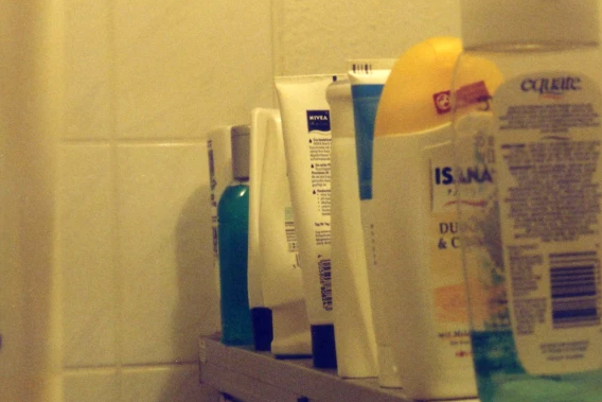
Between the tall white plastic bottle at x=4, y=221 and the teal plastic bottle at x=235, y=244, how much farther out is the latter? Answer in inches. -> Approximately 25 in
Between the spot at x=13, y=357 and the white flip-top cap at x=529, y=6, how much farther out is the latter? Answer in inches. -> Approximately 5 in
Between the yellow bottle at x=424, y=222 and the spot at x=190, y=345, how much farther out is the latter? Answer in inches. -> Approximately 26 in
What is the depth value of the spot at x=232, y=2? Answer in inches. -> Approximately 55 in
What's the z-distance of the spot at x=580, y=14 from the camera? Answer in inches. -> Approximately 26 in
